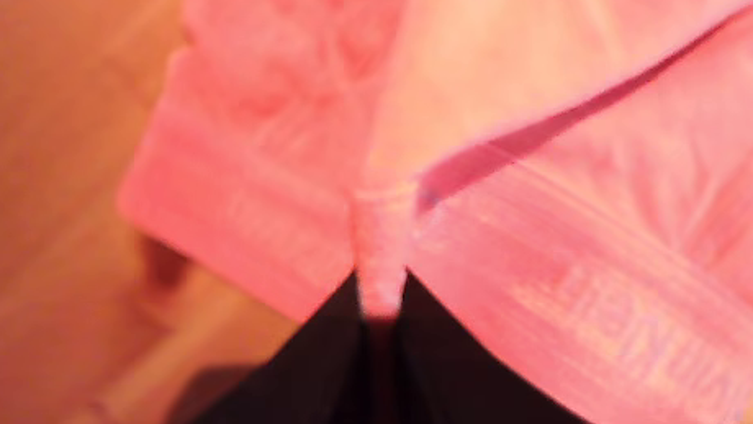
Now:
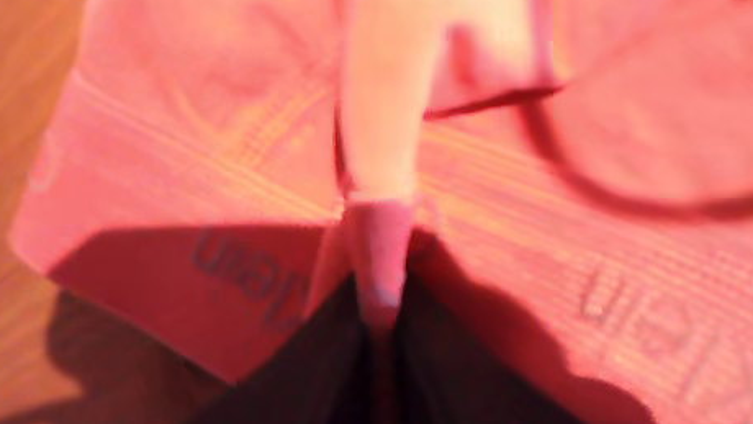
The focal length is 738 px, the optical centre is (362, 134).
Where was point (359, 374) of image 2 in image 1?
on the gripper
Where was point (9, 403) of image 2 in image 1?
[27, 339]
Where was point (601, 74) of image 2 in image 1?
[377, 96]
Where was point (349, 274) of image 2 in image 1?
on the gripper
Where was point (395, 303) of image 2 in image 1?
on the gripper
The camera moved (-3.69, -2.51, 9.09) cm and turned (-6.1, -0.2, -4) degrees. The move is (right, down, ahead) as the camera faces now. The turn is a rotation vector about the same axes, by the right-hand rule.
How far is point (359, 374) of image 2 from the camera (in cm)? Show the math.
Same point in image 1: it moves with the camera, so can't triangulate
Estimated depth ≈ 10.5 cm
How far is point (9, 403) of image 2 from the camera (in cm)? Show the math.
Same point in image 1: (27, 339)
Lens distortion: small
With the camera's turn undone = (27, 339) rotated by (6.1, 0.2, 4) degrees = (27, 233)
Parallax in y = 233 − 403 = -170 px
Pixels from centre = 233 − 134 = 99 px
Depth = (focal length × move down − pixels from centre × move ahead) / parallax = (738 × (-2.51) − 99 × 9.09) / (-170) = (-1852.38 − 899.91) / (-170) = -2752.29 / (-170) = 16.2 cm
